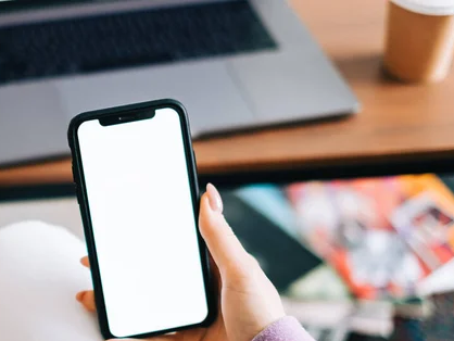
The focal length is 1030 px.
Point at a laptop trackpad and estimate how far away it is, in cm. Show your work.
Location: (164, 83)
Endpoints: (58, 85), (242, 98)
Apparent span = √((242 − 58)² + (98 − 85)²) = 184 px
Actual span ≈ 14.2 cm
Depth = focal length × actual span ÷ apparent span = 1030 × 14.2 ÷ 184 = 79.5 cm
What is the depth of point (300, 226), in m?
1.058
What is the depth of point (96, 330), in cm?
67.3
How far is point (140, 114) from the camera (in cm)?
65.6
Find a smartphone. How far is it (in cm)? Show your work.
Location: (142, 219)
Endpoints: (125, 106), (160, 332)
Apparent span = √((160 − 125)² + (332 − 106)²) = 229 px
Actual span ≈ 14.9 cm
Depth = focal length × actual span ÷ apparent span = 1030 × 14.9 ÷ 229 = 67.0 cm
